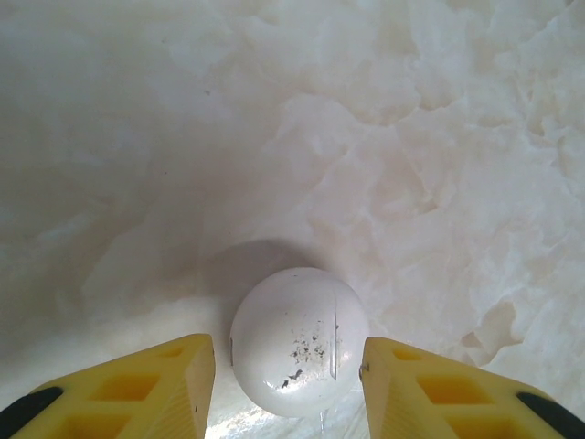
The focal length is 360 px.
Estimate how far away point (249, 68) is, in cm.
12.5
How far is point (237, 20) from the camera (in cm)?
12.2
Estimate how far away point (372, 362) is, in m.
0.08
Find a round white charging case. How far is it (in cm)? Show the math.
Location: (299, 340)
Opposite edges: (280, 415), (314, 268)
Size in pixels = sqrt((314 - 280)^2 + (415 - 268)^2) = 151 px
Real size: about 4.8 cm
Distance from the camera = focal length * real size / size in pixels = 360 * 4.8 / 151 = 11.4 cm
